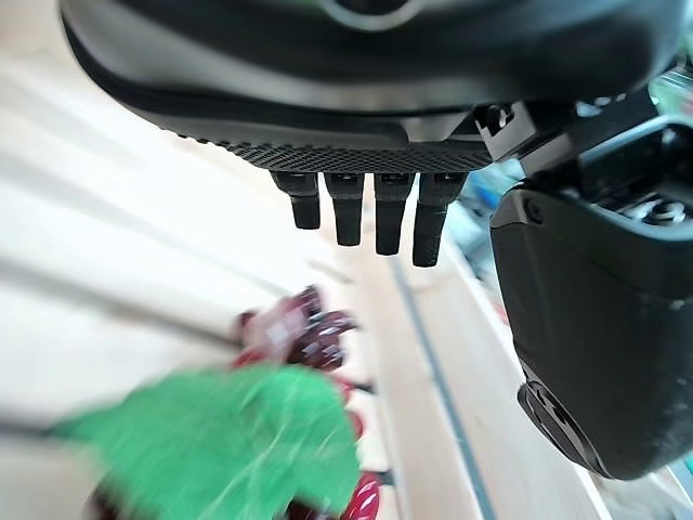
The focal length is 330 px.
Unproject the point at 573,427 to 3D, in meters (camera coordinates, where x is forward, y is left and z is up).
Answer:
(0.078, -0.050, -0.037)

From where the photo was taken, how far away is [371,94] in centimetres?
5.0

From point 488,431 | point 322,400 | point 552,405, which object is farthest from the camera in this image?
point 488,431

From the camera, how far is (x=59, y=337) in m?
0.155

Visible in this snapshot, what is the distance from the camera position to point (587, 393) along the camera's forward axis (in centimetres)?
6.9

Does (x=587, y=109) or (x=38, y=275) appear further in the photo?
(x=38, y=275)

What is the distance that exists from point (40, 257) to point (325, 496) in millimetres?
190

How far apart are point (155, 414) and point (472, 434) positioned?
20.7 cm

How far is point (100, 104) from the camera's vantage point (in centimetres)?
28.5

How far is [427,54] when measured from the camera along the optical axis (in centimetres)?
4.4

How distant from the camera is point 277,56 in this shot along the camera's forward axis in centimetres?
4.5

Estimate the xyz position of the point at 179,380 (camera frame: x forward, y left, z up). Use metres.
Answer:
(0.115, 0.065, -0.038)

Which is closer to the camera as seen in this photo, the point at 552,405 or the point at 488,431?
the point at 552,405

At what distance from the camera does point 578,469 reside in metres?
0.189

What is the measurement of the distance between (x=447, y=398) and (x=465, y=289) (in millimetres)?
96

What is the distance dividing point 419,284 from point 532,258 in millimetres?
269

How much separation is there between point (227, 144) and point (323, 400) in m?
0.090

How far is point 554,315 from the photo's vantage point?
0.221ft

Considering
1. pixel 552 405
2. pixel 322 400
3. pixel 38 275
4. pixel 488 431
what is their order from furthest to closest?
pixel 488 431
pixel 38 275
pixel 322 400
pixel 552 405

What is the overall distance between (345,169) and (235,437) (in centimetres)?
9.2

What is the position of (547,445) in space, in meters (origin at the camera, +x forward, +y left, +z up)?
(0.205, -0.114, -0.108)

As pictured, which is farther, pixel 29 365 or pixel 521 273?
pixel 29 365

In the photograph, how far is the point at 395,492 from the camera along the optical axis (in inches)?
9.72
